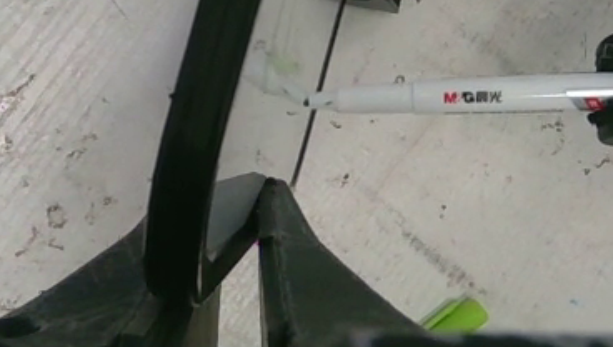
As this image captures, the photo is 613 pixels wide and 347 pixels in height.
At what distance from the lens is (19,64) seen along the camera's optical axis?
254 millimetres

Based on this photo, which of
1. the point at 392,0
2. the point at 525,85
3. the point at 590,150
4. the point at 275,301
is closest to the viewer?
the point at 275,301

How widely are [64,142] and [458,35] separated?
0.165m

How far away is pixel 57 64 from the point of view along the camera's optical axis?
0.847ft

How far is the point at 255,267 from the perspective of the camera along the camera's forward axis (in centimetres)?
29.0

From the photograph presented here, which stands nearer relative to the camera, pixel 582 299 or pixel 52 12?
pixel 52 12

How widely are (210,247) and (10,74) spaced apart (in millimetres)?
178

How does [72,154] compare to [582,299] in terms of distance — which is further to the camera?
[582,299]

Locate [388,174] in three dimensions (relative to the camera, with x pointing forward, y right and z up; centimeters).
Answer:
(30.1, 3.3, 0.0)

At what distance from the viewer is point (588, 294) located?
33.5 centimetres

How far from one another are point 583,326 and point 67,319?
0.303 m

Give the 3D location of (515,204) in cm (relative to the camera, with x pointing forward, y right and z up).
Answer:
(31.9, 9.0, -1.3)

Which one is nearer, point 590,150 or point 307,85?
point 307,85

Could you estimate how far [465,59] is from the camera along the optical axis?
1.001 ft

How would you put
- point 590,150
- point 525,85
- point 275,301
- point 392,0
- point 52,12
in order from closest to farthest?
point 275,301 → point 525,85 → point 52,12 → point 392,0 → point 590,150

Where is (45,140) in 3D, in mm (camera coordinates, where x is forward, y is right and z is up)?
(260, -96, 12)

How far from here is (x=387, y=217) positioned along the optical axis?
30.3 cm

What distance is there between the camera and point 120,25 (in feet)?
0.863

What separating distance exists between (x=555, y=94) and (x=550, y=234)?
0.506 ft

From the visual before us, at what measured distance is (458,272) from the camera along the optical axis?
315mm

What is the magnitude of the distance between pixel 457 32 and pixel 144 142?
5.40 inches

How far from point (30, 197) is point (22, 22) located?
0.064m

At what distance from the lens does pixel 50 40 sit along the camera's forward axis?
25.6cm
